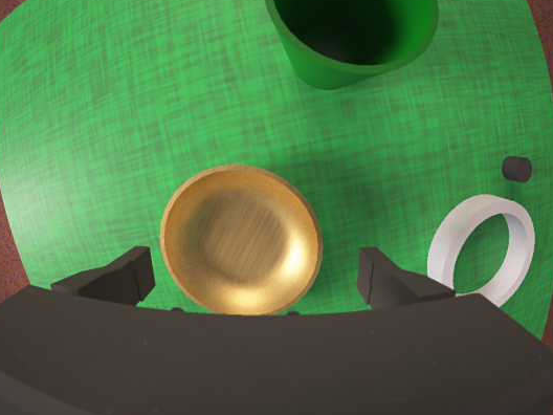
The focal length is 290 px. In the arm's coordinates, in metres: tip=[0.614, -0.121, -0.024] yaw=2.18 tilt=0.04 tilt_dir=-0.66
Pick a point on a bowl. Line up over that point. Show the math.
Bowl: pixel (241, 241)
Where the gripper would land: (260, 241)
Error right in the picture ~ -0.013 m
Error up in the picture ~ -0.001 m
Picture right, in the arm's axes = (cos(yaw), sin(yaw)) = (cos(2.18), sin(2.18)) = (-0.572, 0.820)
Picture up, in the arm's axes = (-sin(yaw), cos(yaw)) = (-0.820, -0.572)
Move = error right * picture right + error up * picture up = -0.013 * (-0.572, 0.820) + (-0.001) * (-0.820, -0.572) = (0.008, -0.010) m
Target = tip + move = (0.614, -0.121) + (0.008, -0.010) = (0.622, -0.131) m
Length of the move = sqrt(0.008**2 + (-0.010)**2) = 0.013 m
Lined up to begin with (within 0.02 m)? 0.013 < 0.02, so yes
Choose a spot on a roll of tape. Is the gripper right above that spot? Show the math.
Roll of tape: pixel (463, 225)
Where the gripper would land: (260, 241)
Error right in the picture ~ 0.133 m
Error up in the picture ~ 0.012 m
Picture right, in the arm's axes = (cos(yaw), sin(yaw)) = (cos(2.18), sin(2.18)) = (-0.572, 0.820)
Picture up, in the arm's axes = (-sin(yaw), cos(yaw)) = (-0.820, -0.572)
Move = error right * picture right + error up * picture up = 0.133 * (-0.572, 0.820) + 0.012 * (-0.820, -0.572) = (-0.086, 0.102) m
Target = tip + move = (0.614, -0.121) + (-0.086, 0.102) = (0.528, -0.019) m
Length of the move = sqrt((-0.086)**2 + 0.102**2) = 0.133 m
Lined up (within 0.02 m)? 0.133 >= 0.02, so no
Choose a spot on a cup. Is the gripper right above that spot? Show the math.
Cup: pixel (349, 6)
Where the gripper would land: (260, 241)
Error right in the picture ~ 0.052 m
Error up in the picture ~ 0.142 m
Picture right, in the arm's axes = (cos(yaw), sin(yaw)) = (cos(2.18), sin(2.18)) = (-0.572, 0.820)
Picture up, in the arm's axes = (-sin(yaw), cos(yaw)) = (-0.820, -0.572)
Move = error right * picture right + error up * picture up = 0.052 * (-0.572, 0.820) + 0.142 * (-0.820, -0.572) = (-0.146, -0.039) m
Target = tip + move = (0.614, -0.121) + (-0.146, -0.039) = (0.468, -0.160) m
Length of the move = sqrt((-0.146)**2 + (-0.039)**2) = 0.151 m
Lined up (within 0.02 m)? 0.151 >= 0.02, so no
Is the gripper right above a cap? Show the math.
Cap: pixel (516, 169)
Where the gripper would land: (260, 241)
Error right in the picture ~ 0.185 m
Error up in the picture ~ 0.050 m
Picture right, in the arm's axes = (cos(yaw), sin(yaw)) = (cos(2.18), sin(2.18)) = (-0.572, 0.820)
Picture up, in the arm's axes = (-sin(yaw), cos(yaw)) = (-0.820, -0.572)
Move = error right * picture right + error up * picture up = 0.185 * (-0.572, 0.820) + 0.050 * (-0.820, -0.572) = (-0.147, 0.123) m
Target = tip + move = (0.614, -0.121) + (-0.147, 0.123) = (0.467, 0.002) m
Length of the move = sqrt((-0.147)**2 + 0.123**2) = 0.192 m
Lined up (within 0.02 m)? 0.192 >= 0.02, so no
